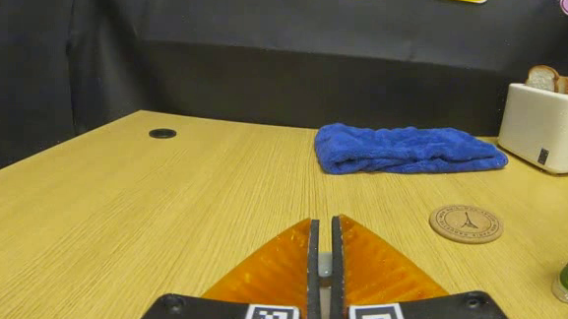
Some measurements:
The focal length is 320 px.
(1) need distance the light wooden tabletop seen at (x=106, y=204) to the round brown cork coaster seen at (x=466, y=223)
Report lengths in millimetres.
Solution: 403
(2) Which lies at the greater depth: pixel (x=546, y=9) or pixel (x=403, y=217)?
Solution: pixel (x=546, y=9)
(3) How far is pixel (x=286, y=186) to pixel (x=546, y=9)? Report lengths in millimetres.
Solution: 734
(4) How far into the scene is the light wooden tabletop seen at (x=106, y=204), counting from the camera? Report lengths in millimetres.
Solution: 322
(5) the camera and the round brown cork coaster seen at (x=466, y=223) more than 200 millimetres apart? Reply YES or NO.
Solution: YES
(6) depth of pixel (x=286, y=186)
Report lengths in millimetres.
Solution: 424
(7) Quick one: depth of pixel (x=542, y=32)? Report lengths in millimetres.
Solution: 490
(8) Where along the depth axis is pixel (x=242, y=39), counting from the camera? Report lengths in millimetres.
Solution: 627
